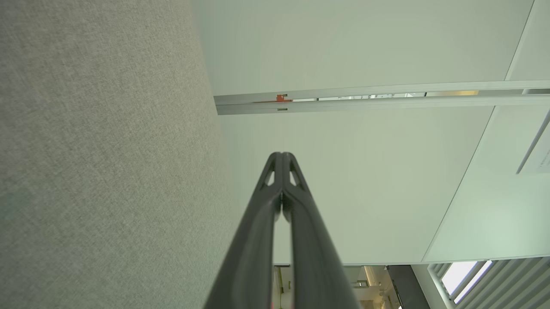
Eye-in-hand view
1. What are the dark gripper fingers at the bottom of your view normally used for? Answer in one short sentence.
They are used for grasping and holding objects.
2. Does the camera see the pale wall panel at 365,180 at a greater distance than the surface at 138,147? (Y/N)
Y
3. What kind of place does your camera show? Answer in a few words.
Indoors, beside pale wall panels
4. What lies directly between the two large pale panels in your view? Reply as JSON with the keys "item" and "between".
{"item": "narrow gap", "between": "two large pale panels"}
